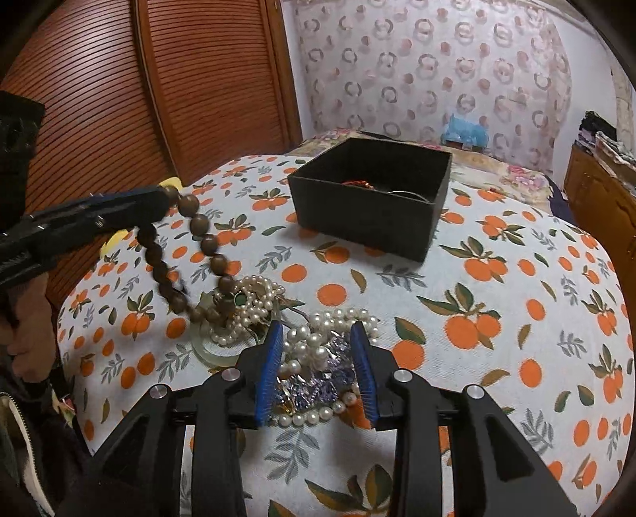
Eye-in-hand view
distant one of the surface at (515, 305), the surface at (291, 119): the surface at (291, 119)
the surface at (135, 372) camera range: 14.7 centimetres
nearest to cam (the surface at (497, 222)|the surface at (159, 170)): the surface at (497, 222)
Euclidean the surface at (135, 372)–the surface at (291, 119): 151.8 centimetres
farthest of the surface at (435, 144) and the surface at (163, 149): the surface at (435, 144)
